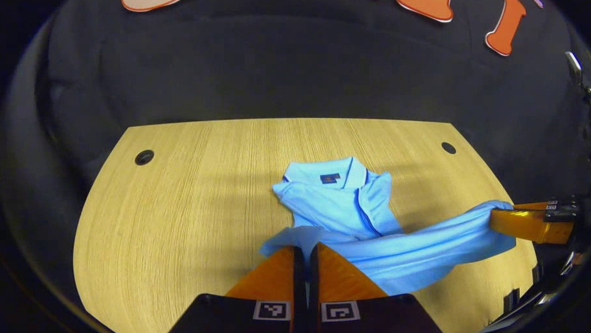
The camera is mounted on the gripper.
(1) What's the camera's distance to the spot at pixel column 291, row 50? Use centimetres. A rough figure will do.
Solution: 35 cm
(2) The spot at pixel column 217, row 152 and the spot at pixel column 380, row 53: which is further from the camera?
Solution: The spot at pixel column 217, row 152
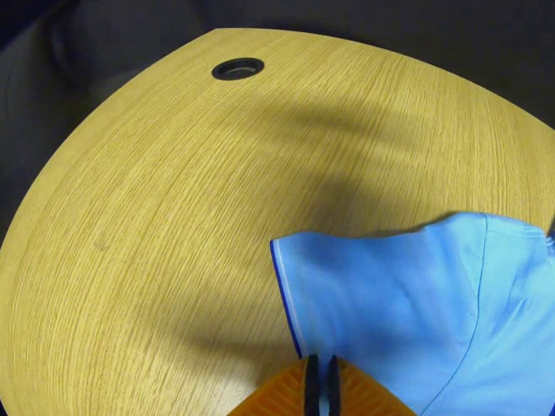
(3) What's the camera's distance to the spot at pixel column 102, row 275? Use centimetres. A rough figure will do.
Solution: 17 cm
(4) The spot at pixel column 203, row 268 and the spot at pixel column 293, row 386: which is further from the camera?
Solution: The spot at pixel column 203, row 268
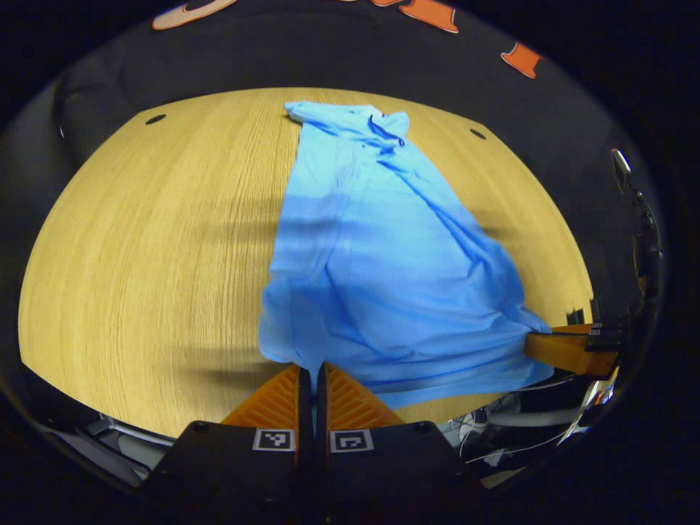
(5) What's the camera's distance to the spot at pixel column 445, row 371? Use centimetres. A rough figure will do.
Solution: 17 cm
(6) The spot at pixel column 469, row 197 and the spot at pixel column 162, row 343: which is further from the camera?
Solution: The spot at pixel column 469, row 197
